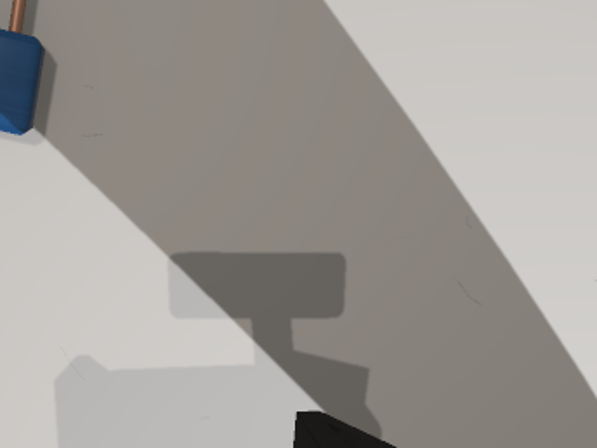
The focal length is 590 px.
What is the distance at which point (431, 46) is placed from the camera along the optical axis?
24.5cm

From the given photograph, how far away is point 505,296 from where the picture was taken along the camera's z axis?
0.917 feet

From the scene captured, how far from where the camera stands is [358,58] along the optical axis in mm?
236

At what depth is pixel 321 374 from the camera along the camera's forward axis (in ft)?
0.854

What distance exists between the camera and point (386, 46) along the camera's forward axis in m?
0.239

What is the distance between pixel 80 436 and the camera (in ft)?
0.754
